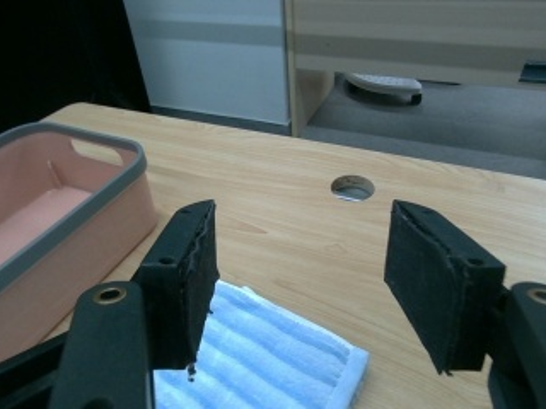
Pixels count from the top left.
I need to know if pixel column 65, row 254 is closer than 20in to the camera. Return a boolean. true
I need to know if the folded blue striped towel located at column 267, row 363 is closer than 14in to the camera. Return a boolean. true
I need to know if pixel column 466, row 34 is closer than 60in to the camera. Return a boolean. true
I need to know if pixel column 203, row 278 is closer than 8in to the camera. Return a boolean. true
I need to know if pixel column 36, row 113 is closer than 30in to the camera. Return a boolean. false
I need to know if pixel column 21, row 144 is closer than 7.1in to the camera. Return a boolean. false
